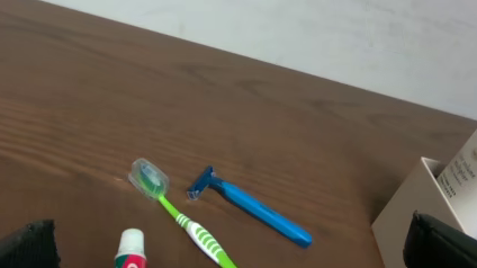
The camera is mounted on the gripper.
Of the two objects the red toothpaste tube at <129, 261> and the blue razor handle at <235, 195>, which is at the smaller distance from the gripper's fingertips? the red toothpaste tube
Do the jaws appear to the left of the toothbrush at <147, 178>? nope
If the gripper moves 12 cm forward, will its fingertips undershoot the toothbrush at <147, 178>? yep
